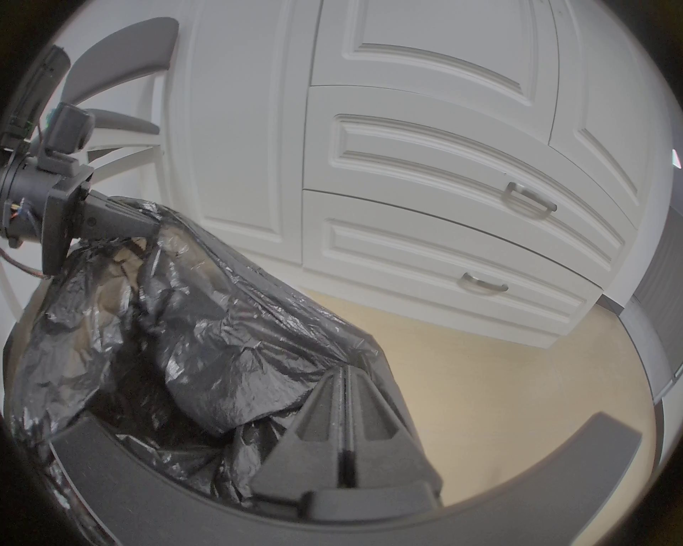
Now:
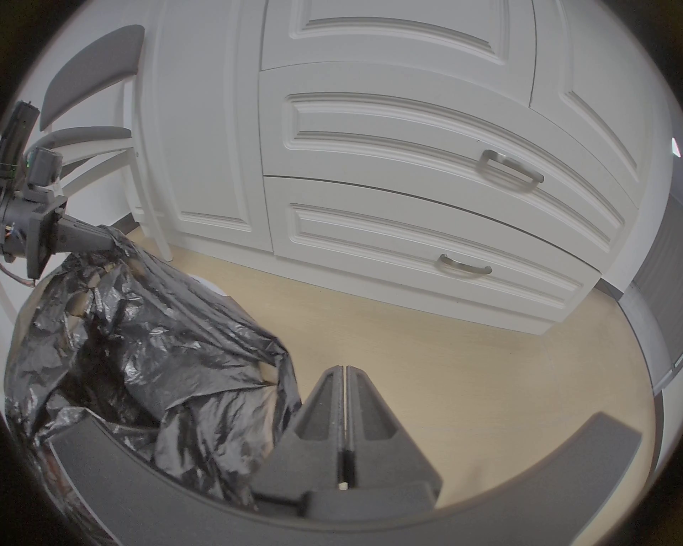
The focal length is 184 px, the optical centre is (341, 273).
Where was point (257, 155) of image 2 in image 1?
[298, 169]
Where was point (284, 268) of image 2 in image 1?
[310, 279]
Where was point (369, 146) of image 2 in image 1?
[409, 171]
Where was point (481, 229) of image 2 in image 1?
[500, 250]
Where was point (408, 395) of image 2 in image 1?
[433, 404]
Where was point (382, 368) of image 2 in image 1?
[407, 378]
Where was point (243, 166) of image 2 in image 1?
[282, 177]
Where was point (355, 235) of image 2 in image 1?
[387, 252]
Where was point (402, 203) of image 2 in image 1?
[434, 225]
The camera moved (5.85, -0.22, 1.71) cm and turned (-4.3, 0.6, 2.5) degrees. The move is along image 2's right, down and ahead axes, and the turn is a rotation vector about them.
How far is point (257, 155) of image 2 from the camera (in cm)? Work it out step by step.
Match in image 1: (298, 169)
Lens distortion: too large to triangulate
Estimated depth ≈ 27.7 cm
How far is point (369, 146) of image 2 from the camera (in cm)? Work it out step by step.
Match in image 1: (409, 171)
Lens distortion: too large to triangulate
Estimated depth ≈ 23.3 cm
